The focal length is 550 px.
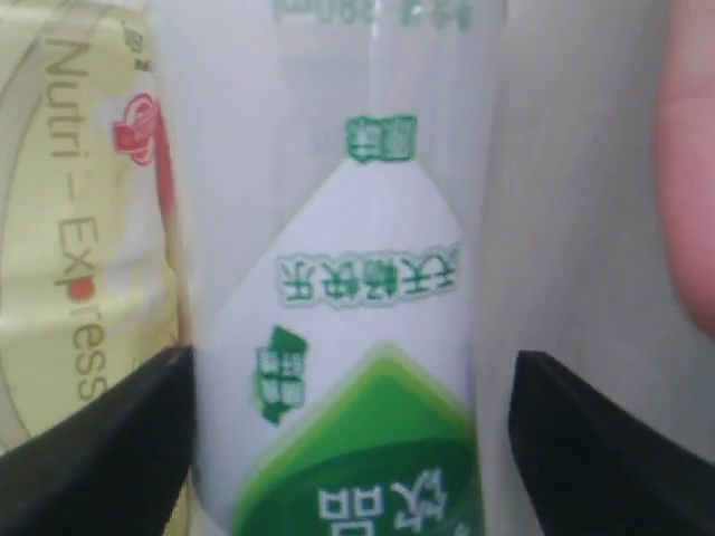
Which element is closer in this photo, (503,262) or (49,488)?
(49,488)

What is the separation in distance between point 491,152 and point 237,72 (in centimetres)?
6.6

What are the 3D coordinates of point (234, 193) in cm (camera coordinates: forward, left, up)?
(8.7, 1.9, 0.8)

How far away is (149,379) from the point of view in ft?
0.323

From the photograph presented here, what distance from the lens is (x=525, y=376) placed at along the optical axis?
11.1 centimetres

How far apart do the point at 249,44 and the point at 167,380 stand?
0.197ft

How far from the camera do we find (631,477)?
0.074 m

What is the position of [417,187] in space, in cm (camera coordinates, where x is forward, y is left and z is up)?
(8.9, -1.0, 0.9)

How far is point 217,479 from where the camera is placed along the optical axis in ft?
0.318

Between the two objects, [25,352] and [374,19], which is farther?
[25,352]

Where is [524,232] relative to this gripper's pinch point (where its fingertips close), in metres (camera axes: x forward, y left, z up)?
(0.007, -0.037, 0.034)

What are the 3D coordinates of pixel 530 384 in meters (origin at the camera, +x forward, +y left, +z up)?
(0.108, -0.034, -0.028)

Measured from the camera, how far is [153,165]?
131mm

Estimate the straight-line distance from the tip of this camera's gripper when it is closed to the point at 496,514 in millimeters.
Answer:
56

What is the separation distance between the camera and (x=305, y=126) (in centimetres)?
8.3

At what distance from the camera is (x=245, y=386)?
0.091 meters

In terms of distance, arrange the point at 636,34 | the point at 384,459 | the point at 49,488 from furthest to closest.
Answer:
the point at 636,34 → the point at 384,459 → the point at 49,488

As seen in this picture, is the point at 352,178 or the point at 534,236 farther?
the point at 534,236

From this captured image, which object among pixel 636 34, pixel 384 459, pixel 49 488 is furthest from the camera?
pixel 636 34

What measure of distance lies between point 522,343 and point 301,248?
0.070 metres

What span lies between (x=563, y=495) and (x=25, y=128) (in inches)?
4.86

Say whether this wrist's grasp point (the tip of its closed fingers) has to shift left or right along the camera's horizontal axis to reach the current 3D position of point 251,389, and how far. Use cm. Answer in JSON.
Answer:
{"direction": "left", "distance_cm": 1.9}

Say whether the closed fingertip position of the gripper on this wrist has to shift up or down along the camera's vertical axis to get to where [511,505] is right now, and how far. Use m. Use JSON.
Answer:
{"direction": "down", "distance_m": 0.034}

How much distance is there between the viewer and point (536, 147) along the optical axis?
0.123 meters

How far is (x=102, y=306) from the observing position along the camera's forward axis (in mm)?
125
